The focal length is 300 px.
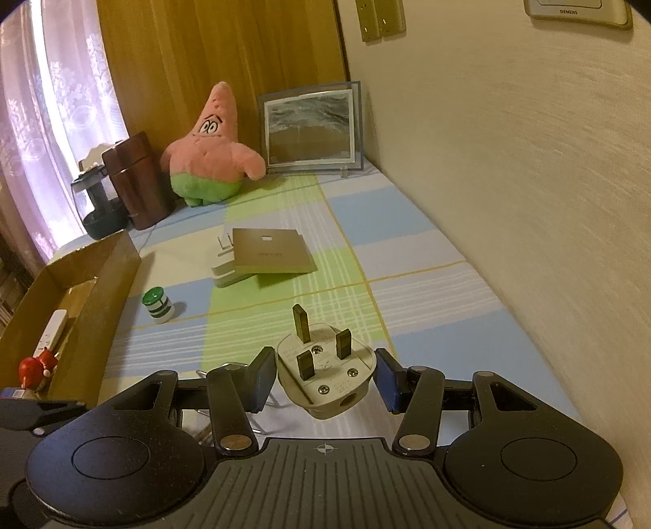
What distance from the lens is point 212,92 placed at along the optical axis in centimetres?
48.6

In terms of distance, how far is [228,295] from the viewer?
0.339 meters

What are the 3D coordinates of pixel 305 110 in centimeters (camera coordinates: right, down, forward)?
(-3.5, -33.0, 52.1)

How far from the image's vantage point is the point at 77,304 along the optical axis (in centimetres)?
38.7

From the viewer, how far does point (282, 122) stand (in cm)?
54.6

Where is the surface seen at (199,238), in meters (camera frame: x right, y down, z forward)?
(-0.203, -0.070, 0.465)

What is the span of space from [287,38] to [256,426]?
2.189 ft

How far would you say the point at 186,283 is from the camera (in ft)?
1.230

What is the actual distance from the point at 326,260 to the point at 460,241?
159mm

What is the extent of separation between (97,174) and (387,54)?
60.5 cm

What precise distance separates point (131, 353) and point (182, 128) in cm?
49.5

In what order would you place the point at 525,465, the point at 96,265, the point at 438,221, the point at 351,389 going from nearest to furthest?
1. the point at 525,465
2. the point at 351,389
3. the point at 438,221
4. the point at 96,265

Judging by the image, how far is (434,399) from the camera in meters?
0.075

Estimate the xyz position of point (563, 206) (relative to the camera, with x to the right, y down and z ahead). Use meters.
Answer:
(0.164, -0.051, 0.156)

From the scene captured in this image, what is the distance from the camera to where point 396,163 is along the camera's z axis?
0.469 m

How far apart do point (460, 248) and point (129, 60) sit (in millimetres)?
726

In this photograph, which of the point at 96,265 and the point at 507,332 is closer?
the point at 507,332

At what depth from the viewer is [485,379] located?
8.0cm

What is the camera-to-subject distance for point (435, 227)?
1.223ft

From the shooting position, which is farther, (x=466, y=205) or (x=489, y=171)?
(x=466, y=205)

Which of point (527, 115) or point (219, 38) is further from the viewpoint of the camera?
point (219, 38)

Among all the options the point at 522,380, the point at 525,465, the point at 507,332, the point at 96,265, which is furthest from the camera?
the point at 96,265

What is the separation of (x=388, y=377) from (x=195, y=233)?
0.461 meters
